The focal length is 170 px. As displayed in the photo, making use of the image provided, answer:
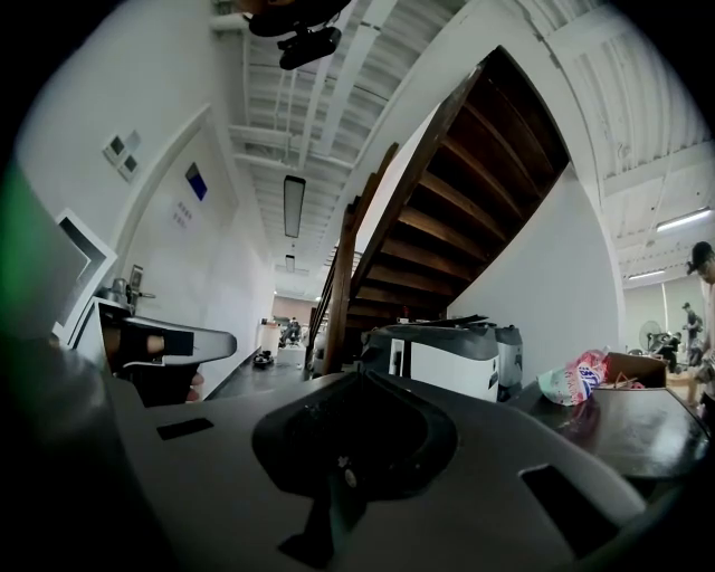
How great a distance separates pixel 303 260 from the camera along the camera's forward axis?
4786 millimetres

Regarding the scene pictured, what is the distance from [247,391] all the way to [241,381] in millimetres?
385

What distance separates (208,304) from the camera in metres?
1.420

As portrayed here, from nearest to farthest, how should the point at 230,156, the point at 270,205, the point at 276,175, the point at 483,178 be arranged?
the point at 483,178 → the point at 230,156 → the point at 276,175 → the point at 270,205

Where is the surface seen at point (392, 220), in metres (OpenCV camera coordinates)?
(0.233, -0.460, 1.189)

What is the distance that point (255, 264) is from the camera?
299.1cm

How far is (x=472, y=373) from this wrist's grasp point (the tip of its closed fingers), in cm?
68.8

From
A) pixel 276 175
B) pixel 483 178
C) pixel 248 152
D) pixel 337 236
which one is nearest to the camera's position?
pixel 483 178

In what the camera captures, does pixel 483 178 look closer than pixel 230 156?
Yes

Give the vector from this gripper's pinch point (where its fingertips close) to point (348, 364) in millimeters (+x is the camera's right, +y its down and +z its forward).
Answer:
(-153, 969, 1902)

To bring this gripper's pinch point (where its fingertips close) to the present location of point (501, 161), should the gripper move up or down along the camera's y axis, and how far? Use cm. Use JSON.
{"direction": "up", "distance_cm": 102.1}

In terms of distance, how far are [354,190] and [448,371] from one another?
190.4 cm

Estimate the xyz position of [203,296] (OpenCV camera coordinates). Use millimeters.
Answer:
(-1532, 129, 1308)

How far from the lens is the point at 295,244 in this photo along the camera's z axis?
3.818 m

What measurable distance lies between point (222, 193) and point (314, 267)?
3.701 meters

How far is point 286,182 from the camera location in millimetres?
1557

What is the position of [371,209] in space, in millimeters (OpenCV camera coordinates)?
(108, -747, 1630)

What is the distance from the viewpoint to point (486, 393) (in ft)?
1.773

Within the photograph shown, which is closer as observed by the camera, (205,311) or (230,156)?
(230,156)

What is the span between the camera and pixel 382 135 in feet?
3.620

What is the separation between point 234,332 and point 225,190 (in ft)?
6.781

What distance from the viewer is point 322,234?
10.928 feet

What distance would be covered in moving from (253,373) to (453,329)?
11.282 ft

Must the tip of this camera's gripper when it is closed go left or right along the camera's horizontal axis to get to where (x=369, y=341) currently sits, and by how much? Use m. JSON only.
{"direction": "right", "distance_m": 0.056}

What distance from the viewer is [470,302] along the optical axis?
1867mm

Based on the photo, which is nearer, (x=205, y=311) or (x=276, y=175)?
(x=205, y=311)

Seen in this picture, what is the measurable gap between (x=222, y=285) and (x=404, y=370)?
215.9cm
